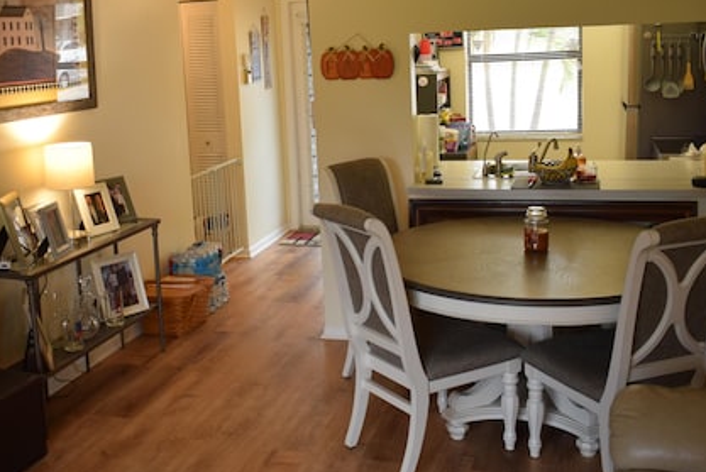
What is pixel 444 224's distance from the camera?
4.12 metres

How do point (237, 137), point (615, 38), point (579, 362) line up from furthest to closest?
point (237, 137)
point (615, 38)
point (579, 362)

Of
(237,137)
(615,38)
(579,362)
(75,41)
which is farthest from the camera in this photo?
(237,137)

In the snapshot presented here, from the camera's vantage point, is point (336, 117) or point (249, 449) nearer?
point (249, 449)

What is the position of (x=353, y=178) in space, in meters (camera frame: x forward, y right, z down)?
(4.22, 0.00, -0.28)

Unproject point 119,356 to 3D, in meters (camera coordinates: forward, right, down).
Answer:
(4.60, -1.23, 0.63)

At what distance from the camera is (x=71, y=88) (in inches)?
166

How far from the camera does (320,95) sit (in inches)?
179

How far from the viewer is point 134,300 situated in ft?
14.7

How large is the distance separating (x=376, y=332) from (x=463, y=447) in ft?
1.95

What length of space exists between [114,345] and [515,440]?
2.24m

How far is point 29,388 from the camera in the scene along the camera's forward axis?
131 inches

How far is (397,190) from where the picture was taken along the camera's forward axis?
4517mm

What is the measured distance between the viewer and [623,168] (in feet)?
15.7

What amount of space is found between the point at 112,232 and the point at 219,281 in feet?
4.01

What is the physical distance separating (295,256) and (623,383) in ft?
12.7

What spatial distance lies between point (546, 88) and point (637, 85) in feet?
2.04

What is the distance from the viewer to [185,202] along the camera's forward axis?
5.43 meters

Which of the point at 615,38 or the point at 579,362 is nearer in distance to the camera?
the point at 579,362

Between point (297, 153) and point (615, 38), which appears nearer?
point (615, 38)

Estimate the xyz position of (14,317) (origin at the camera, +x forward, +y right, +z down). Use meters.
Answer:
(3.91, -1.54, 0.37)

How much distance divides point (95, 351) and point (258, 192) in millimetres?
2548

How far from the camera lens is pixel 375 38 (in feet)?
14.5
